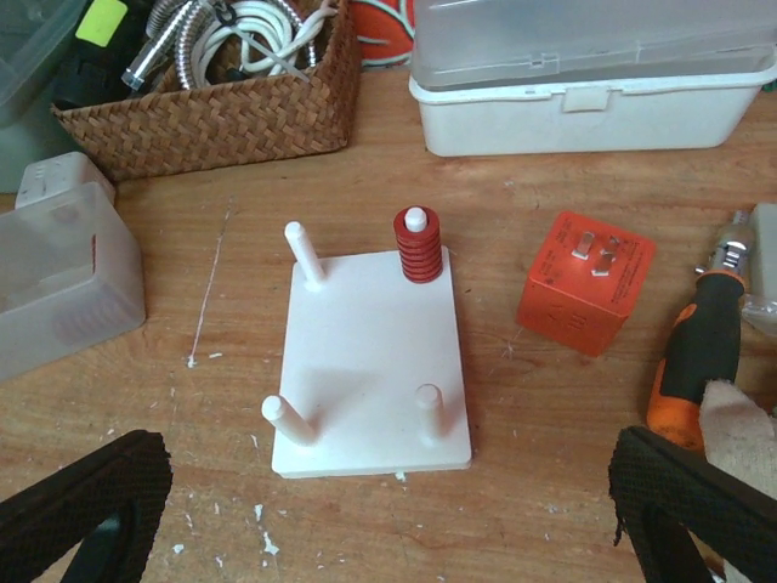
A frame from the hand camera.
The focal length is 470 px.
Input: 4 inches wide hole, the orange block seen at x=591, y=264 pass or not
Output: yes
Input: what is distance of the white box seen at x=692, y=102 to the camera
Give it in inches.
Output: approx. 13.8 inches
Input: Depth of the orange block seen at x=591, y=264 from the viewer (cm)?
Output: approx. 27.7 centimetres
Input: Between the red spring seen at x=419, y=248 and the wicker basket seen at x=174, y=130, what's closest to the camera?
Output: the red spring
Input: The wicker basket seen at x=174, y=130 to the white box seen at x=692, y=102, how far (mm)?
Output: approx. 428 millimetres
